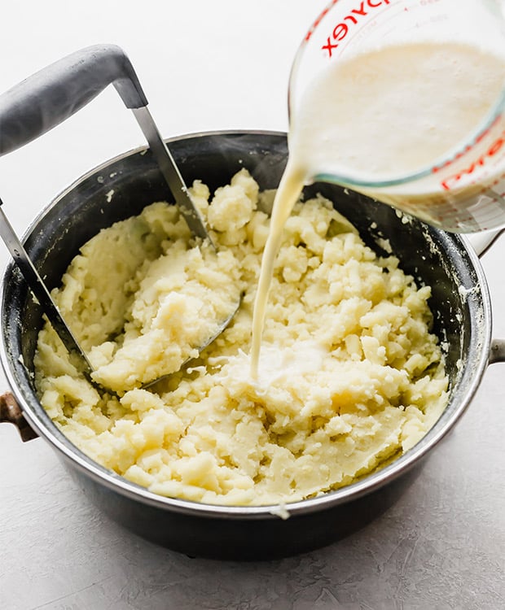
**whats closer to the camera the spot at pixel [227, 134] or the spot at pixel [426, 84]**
spot at pixel [426, 84]

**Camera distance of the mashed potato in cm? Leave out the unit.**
59.6

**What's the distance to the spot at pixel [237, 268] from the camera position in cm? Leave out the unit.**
65.2

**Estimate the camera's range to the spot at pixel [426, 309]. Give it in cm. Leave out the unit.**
62.8

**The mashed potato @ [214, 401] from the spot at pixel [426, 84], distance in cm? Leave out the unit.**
19.8

